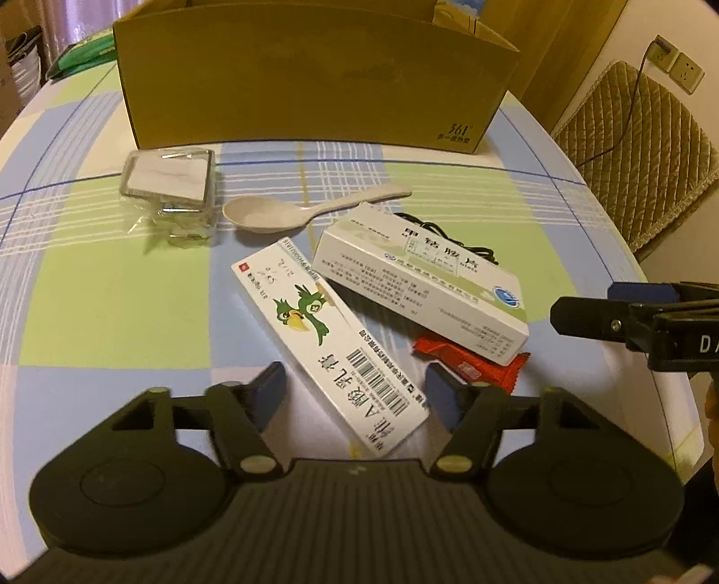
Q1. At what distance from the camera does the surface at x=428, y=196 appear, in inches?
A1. 10.7in or so.

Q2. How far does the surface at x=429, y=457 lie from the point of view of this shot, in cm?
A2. It's about 16.2cm away.

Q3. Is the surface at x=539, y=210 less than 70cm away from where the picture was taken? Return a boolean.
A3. true

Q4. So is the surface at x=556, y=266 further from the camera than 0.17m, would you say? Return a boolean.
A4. true

